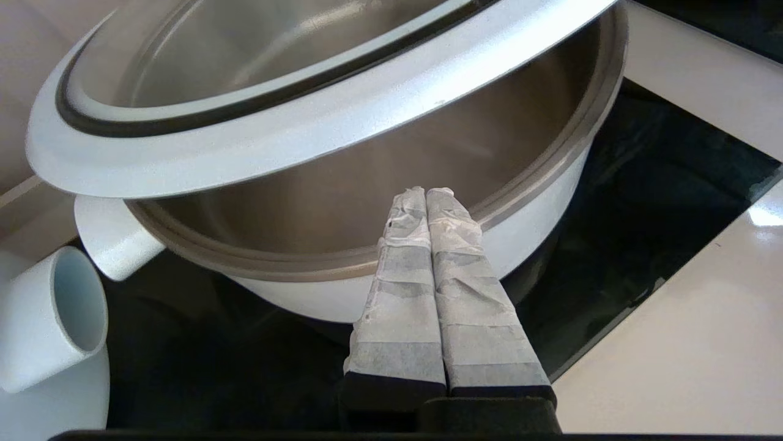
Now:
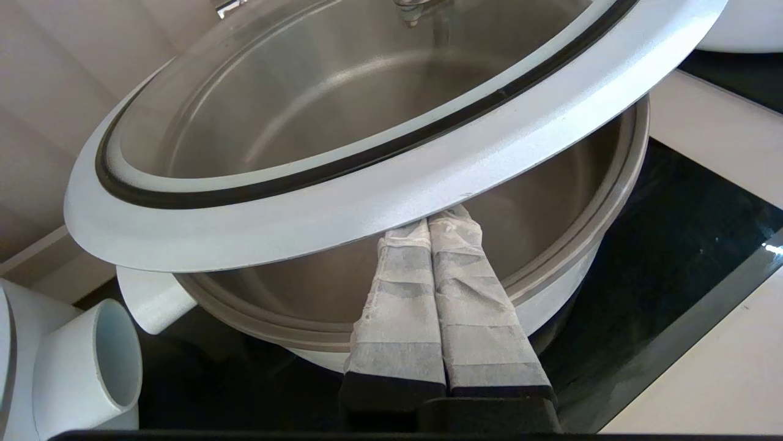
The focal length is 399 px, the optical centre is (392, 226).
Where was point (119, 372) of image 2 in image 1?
[81, 317]
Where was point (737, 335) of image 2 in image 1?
[710, 270]
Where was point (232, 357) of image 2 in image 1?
[205, 308]
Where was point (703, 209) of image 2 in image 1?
[682, 150]
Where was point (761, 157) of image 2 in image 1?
[741, 96]
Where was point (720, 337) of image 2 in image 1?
[694, 273]
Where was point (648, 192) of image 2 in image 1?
[627, 134]
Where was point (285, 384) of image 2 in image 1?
[259, 333]
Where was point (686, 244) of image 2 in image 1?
[664, 184]
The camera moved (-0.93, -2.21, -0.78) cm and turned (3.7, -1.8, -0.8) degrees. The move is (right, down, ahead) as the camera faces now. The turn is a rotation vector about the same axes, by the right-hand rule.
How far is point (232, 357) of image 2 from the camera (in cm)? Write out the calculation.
In image 1: (205, 308)
Lens distortion: small
Corrected for the turn = (205, 308) rotated by (-3.7, 1.8, 0.8) degrees = (216, 331)
Disparity in y = 331 − 357 = -26 px
Pixels from centre = 331 − 226 = 105 px
Depth = (focal length × move down − pixels from centre × move ahead) ÷ disparity = (399 × (-2.21) − 105 × (-0.78)) ÷ (-26) = (-881.79 − (-81.9)) ÷ (-26) = -799.89 ÷ (-26) = 30.8 cm
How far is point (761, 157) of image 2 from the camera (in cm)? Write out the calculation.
In image 1: (741, 96)
Lens distortion: small
Corrected for the turn = (741, 96) rotated by (-3.7, 1.8, 0.8) degrees = (759, 126)
Disparity in y = 126 − 157 = -31 px
Pixels from centre = 126 − 226 = -100 px
Depth = (focal length × move down − pixels from centre × move ahead) ÷ disparity = (399 × (-2.21) − (-100) × (-0.78)) ÷ (-31) = (-881.79 − 78) ÷ (-31) = -959.79 ÷ (-31) = 31.0 cm
